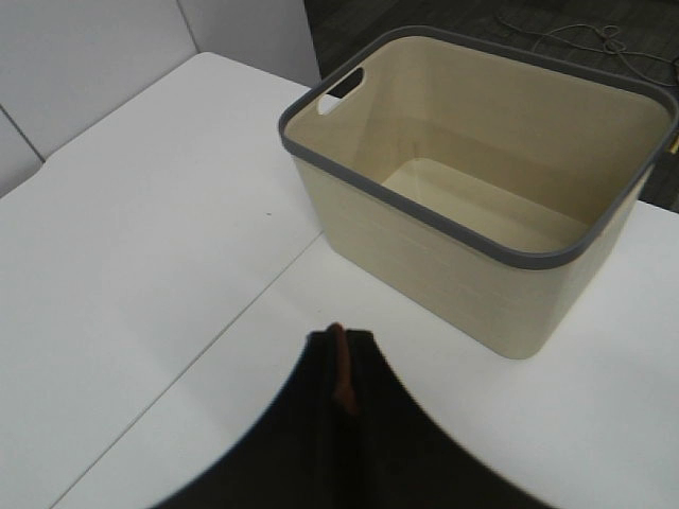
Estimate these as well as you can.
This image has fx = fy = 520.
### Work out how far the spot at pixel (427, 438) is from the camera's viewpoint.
Around 76 mm.

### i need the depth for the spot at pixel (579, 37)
Close to 2297 mm.

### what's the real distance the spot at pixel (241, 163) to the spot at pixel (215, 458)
Roughly 491 mm in a straight line.

